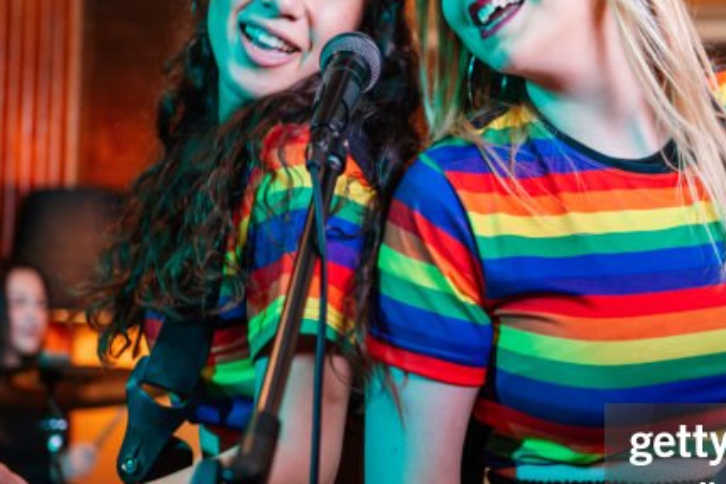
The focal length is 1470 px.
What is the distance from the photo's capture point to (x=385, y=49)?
199cm

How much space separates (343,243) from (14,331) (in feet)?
9.86

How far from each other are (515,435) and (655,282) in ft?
0.75

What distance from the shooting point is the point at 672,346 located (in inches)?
60.1

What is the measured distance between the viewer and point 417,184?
1614 mm

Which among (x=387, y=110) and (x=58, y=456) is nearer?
(x=387, y=110)

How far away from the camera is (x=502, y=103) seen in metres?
1.72

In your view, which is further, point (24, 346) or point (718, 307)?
point (24, 346)

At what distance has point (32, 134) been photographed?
214 inches

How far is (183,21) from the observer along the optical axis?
2.37 meters

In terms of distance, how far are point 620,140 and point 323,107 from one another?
339mm

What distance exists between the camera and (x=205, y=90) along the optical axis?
2.14m

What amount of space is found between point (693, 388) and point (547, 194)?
258 millimetres

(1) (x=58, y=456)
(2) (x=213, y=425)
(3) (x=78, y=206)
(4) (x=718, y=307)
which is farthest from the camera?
(3) (x=78, y=206)

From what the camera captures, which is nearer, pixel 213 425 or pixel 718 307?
pixel 718 307

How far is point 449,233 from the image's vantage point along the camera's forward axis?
1.57m

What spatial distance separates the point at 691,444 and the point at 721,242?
22cm

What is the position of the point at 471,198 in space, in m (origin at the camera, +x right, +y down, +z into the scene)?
(0.12, -0.05, 1.57)

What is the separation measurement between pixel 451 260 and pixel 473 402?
0.16 m

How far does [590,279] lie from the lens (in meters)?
1.53

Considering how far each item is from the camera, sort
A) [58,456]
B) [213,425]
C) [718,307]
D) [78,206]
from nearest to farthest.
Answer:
[718,307], [213,425], [58,456], [78,206]

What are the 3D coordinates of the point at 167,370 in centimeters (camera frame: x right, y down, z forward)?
(-24, 16, 180)

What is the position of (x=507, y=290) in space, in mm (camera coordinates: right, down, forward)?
(154, 52, 1554)
